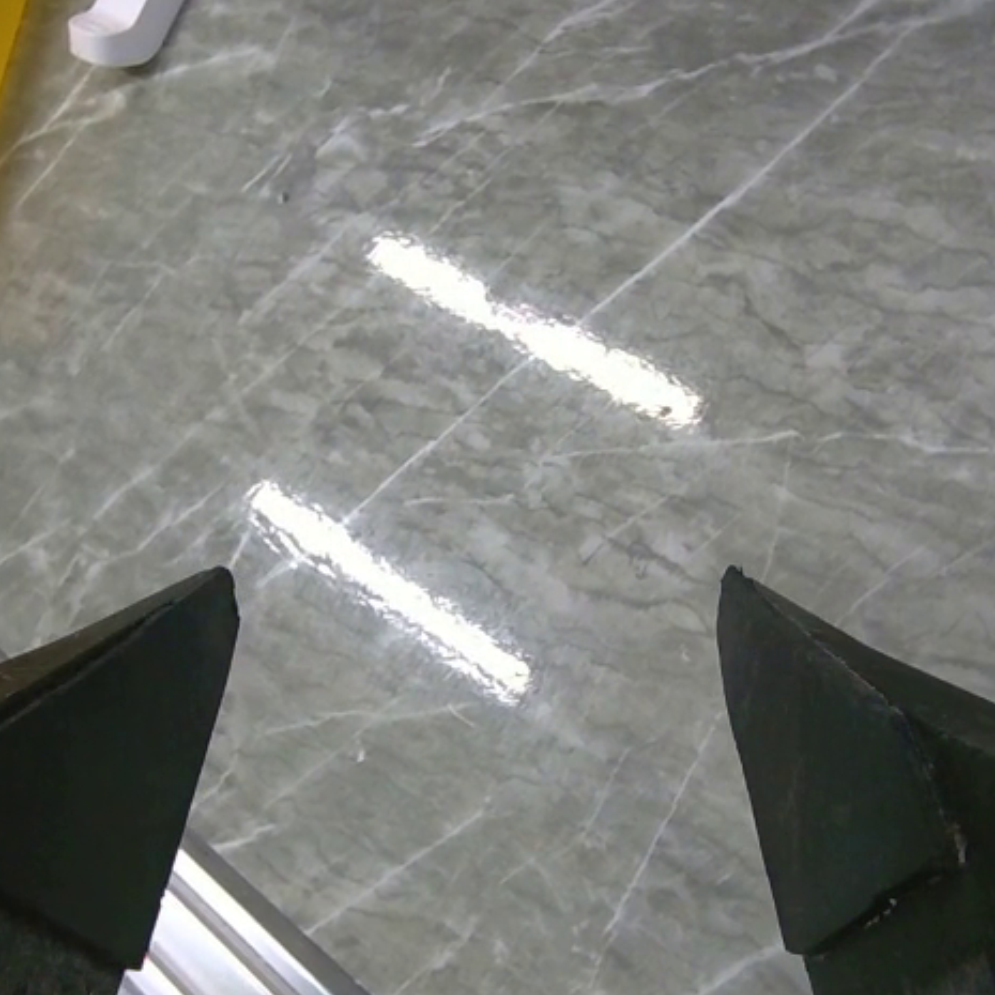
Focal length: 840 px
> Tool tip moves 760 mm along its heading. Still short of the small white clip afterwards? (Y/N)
N.
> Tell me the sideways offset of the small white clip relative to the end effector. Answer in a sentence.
That's 176 mm to the left.
